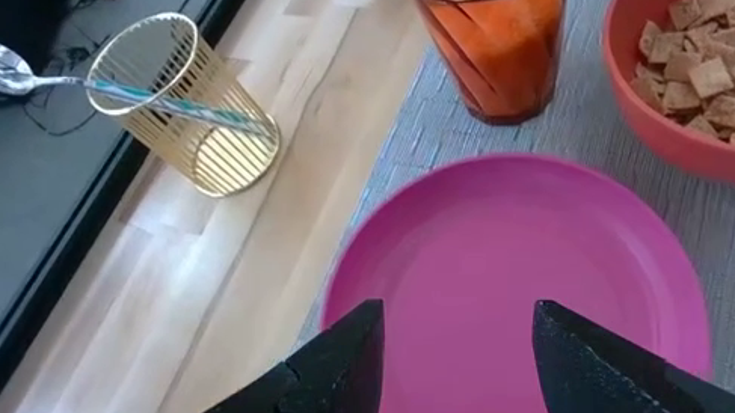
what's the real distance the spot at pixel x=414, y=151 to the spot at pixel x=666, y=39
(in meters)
About 0.166 meters

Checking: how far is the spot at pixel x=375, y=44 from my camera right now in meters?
About 0.401 meters

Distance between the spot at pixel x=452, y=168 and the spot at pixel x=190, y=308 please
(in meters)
About 0.201 meters

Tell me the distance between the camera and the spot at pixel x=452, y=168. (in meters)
About 0.288 meters

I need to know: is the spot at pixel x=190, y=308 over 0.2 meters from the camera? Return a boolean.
True

